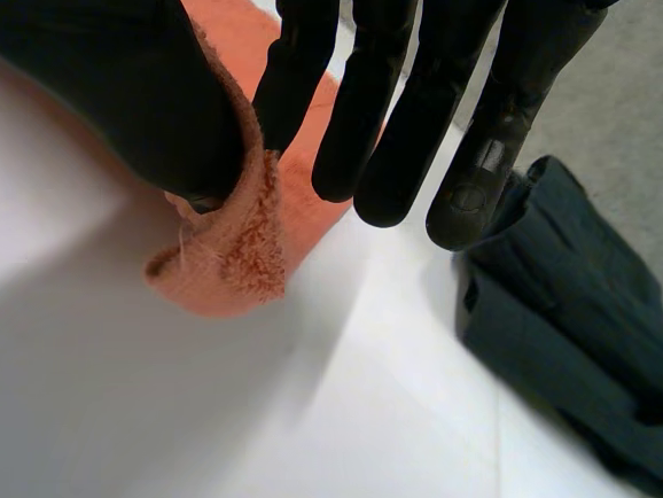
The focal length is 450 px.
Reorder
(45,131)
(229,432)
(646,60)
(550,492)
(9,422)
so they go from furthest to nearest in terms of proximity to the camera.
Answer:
(646,60), (550,492), (45,131), (229,432), (9,422)

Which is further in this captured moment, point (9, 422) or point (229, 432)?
point (229, 432)

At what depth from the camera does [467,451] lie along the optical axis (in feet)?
0.727

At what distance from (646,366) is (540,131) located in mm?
457

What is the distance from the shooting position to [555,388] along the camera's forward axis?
26.4cm

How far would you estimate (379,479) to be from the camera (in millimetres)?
178

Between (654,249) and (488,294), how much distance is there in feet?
1.833

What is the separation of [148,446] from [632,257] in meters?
0.464

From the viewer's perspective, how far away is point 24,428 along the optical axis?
4.57 inches

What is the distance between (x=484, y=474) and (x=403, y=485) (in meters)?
0.059

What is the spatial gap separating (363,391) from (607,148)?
1.992ft

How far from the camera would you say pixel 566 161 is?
0.659 meters

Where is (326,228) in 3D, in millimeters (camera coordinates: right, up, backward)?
(-3, 12, -264)

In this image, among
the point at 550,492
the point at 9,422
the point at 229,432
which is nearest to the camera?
the point at 9,422

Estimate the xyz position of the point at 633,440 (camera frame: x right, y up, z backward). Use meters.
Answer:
(0.167, -0.106, -0.256)

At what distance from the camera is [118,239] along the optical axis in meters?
0.170

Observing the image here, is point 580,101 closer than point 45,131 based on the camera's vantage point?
No

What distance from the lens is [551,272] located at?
28.3 cm

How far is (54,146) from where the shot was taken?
0.583 feet

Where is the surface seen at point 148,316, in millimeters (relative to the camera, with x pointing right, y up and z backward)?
(-65, -24, -158)

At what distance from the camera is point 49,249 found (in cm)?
15.0

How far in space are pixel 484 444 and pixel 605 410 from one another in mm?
81
